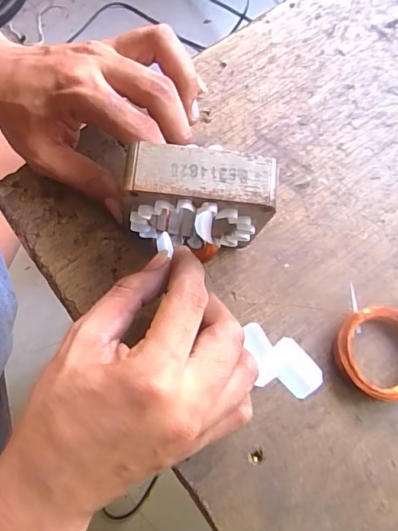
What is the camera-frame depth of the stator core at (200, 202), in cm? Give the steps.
Opposite edges: (124, 193), (276, 193)
Actual size across the view ≈ 8.2 cm
Size in the image = 276 − 124 = 152 px
Focal length ≈ 420 px
Depth = focal length × actual size ÷ size in the image = 420 × 8.2 ÷ 152 = 22.7 cm
